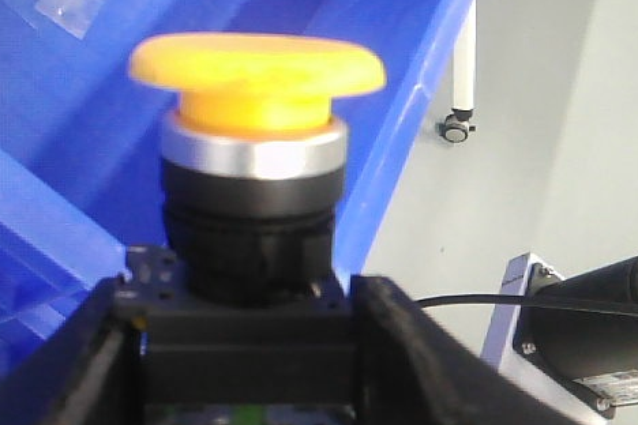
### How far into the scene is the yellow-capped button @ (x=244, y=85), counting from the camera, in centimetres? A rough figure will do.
The estimated depth of the yellow-capped button @ (x=244, y=85) from the camera is 10 centimetres.

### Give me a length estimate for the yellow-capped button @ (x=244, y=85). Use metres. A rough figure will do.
The true length of the yellow-capped button @ (x=244, y=85), not its pixel size, is 0.04 metres.

